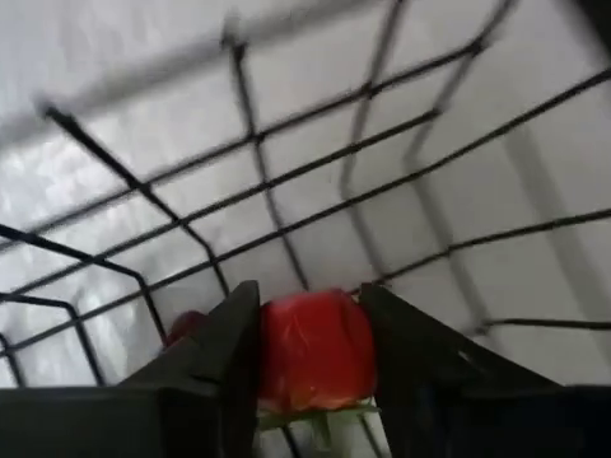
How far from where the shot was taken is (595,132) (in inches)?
6.03

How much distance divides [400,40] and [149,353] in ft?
0.451

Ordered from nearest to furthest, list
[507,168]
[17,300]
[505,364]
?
[505,364] → [17,300] → [507,168]

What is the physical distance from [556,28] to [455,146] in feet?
0.193

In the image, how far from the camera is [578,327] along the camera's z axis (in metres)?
0.147

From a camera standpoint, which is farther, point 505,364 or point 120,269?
point 120,269

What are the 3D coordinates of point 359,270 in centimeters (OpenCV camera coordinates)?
(1.8, 1.4, 14.1)

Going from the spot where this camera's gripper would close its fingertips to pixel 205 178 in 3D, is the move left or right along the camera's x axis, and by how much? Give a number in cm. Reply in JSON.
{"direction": "left", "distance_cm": 3.5}

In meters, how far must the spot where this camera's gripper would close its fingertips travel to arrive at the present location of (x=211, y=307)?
0.042

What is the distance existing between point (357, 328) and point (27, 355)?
110mm

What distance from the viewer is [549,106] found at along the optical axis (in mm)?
153

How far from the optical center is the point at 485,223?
14.6 cm

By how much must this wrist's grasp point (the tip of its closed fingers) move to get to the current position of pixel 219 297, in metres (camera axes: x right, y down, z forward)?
(-0.030, 0.003, 0.026)

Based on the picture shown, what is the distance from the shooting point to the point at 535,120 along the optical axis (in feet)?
0.495

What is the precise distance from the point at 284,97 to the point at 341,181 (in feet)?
0.115

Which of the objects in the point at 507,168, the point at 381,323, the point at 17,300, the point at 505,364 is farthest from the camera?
the point at 507,168

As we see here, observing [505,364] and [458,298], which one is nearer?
[505,364]

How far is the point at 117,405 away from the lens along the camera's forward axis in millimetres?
33

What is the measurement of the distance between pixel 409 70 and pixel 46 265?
14.0cm

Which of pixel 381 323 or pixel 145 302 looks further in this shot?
pixel 145 302

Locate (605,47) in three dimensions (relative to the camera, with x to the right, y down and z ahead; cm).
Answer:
(10.7, -6.5, 15.6)

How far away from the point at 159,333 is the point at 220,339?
7.0 cm

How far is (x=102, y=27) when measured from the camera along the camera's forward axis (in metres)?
0.137

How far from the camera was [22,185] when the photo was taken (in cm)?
13.0

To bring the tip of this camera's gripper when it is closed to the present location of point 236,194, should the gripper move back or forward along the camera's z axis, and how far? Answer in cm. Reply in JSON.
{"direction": "forward", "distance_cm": 2.7}

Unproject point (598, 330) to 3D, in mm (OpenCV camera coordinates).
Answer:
(100, 35, 148)

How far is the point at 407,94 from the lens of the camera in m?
0.147
